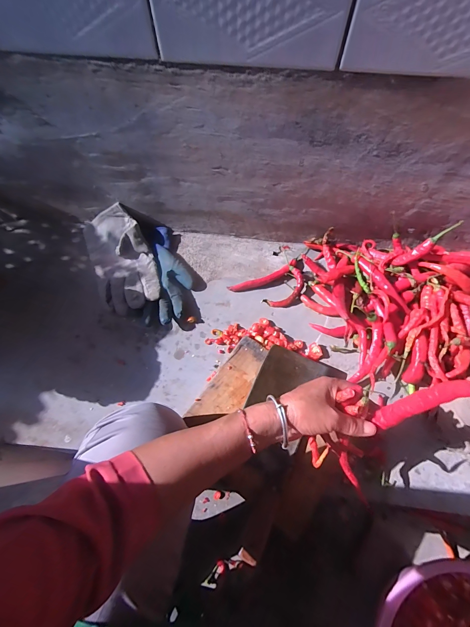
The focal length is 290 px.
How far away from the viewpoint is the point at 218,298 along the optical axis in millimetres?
577

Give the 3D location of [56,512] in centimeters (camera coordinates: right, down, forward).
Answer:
(-15.0, 16.6, 24.2)

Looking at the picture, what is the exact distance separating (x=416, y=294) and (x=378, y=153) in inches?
10.38

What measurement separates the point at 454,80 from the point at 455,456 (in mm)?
527

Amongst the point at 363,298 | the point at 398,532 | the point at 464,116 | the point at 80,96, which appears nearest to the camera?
the point at 464,116

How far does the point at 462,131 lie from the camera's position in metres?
0.376

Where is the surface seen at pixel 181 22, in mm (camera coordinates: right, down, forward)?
(-58, -317, 315)

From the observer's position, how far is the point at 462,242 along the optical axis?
1.831ft

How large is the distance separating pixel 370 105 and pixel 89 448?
21.76 inches

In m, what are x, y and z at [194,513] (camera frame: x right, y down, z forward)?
(-0.092, 0.459, 0.662)

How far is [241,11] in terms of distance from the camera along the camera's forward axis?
11.85 inches

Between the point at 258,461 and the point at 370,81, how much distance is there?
0.533 meters

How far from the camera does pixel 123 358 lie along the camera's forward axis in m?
0.548

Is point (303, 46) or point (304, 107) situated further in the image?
point (304, 107)

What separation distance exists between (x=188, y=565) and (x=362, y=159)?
33.63 inches

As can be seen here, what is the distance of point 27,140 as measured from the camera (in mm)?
491

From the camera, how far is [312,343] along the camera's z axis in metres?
0.528

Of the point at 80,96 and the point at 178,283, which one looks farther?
the point at 178,283

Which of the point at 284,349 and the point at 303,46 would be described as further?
the point at 284,349

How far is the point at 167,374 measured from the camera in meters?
0.529

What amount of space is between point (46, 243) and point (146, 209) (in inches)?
10.21

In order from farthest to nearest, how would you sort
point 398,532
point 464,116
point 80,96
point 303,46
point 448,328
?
point 398,532 → point 448,328 → point 80,96 → point 464,116 → point 303,46

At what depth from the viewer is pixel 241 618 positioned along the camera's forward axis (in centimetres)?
57.9
